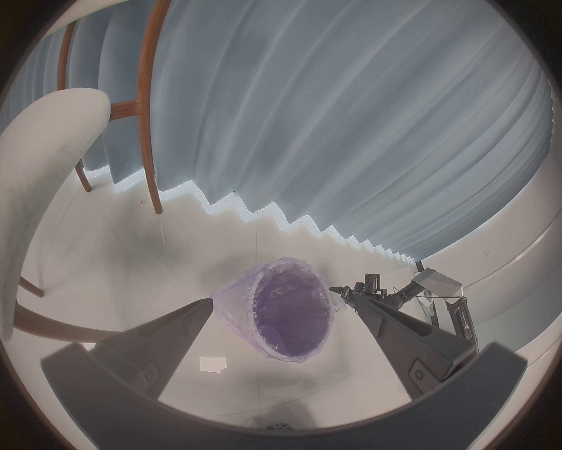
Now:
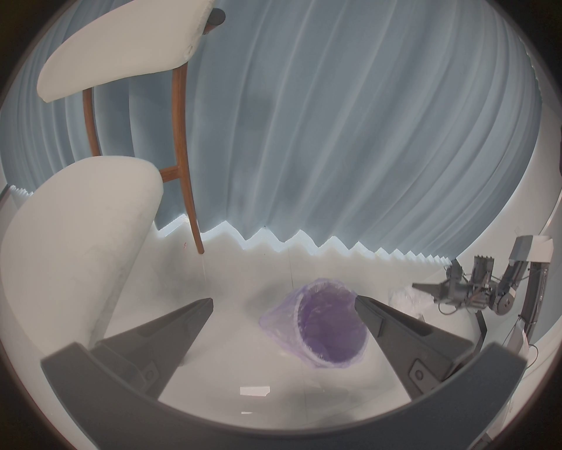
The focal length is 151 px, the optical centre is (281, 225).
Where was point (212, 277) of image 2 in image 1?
[167, 241]
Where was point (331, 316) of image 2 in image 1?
[293, 300]
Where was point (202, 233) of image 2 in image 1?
[162, 190]
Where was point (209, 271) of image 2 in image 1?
[164, 234]
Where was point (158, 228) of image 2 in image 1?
[115, 180]
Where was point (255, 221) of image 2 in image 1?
[224, 183]
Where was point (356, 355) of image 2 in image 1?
[315, 348]
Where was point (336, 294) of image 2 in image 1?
[301, 278]
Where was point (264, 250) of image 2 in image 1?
[229, 218]
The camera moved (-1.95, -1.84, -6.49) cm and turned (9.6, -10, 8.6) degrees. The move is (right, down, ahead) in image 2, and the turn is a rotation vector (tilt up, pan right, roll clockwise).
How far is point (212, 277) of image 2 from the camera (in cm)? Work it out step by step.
Same point in image 1: (167, 241)
Lens distortion: too large to triangulate
Estimated depth ≈ 54.1 cm
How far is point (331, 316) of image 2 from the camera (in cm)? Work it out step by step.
Same point in image 1: (293, 300)
Lens distortion: too large to triangulate
Estimated depth ≈ 43.0 cm
